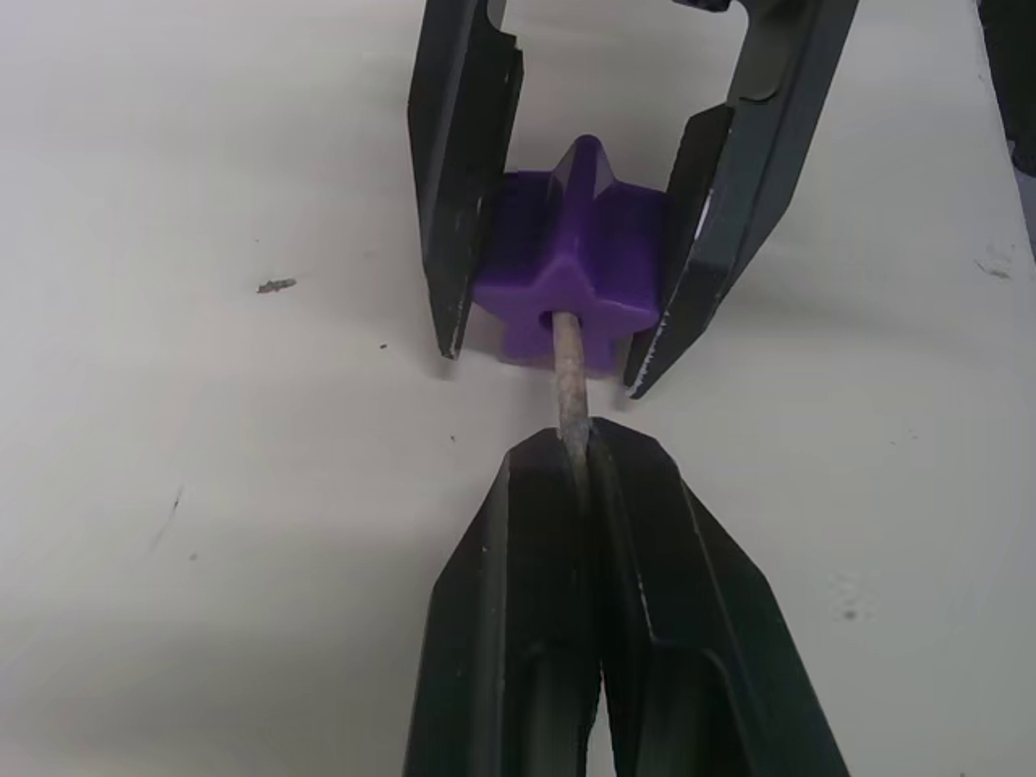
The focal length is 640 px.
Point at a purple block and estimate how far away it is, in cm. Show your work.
Location: (573, 246)
Endpoints: (490, 240), (657, 261)
Size in the image = √((657 - 490)² + (261 - 240)²) = 168 px
Physical size ≈ 2.8 cm
Distance = focal length × physical size / size in the image = 640 × 2.8 / 168 = 10.7 cm
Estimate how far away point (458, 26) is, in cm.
9.5
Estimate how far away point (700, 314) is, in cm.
10.3
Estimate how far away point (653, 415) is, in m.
0.12
